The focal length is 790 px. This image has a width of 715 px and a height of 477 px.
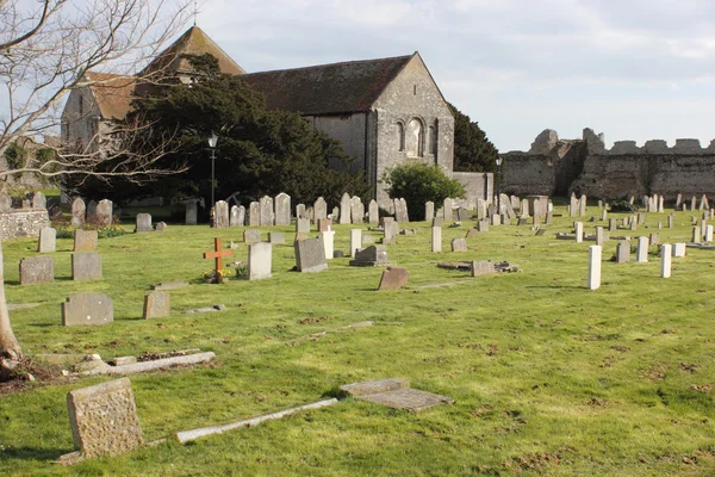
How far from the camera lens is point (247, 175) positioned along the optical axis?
112ft

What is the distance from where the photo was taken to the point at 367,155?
143ft

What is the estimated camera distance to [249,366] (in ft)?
32.7

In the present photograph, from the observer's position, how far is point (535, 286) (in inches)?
666

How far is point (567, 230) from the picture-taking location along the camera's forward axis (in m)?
32.2

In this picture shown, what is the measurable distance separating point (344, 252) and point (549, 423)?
14.8 m

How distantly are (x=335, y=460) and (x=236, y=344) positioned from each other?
177 inches

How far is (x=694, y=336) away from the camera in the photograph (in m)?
12.3

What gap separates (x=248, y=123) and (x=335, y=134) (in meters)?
9.99

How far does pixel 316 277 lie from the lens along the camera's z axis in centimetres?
1777

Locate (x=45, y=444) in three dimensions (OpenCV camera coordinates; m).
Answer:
(-2.82, 1.86, 7.18)

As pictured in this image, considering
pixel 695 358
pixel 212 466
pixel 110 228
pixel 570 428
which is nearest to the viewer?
pixel 212 466

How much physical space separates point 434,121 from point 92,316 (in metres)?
37.3

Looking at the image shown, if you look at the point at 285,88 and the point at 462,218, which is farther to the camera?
the point at 285,88

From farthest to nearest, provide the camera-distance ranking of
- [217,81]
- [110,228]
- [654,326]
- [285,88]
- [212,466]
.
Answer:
[285,88] → [217,81] → [110,228] → [654,326] → [212,466]

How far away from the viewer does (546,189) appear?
200 ft

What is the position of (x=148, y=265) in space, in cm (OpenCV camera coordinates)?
(-524, 67, 1991)

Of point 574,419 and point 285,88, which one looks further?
point 285,88

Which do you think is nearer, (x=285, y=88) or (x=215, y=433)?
(x=215, y=433)

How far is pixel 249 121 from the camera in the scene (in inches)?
1389

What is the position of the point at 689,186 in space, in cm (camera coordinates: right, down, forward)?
(2385, -373, 5712)

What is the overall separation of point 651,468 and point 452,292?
884 centimetres

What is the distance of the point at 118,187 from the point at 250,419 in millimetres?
28362
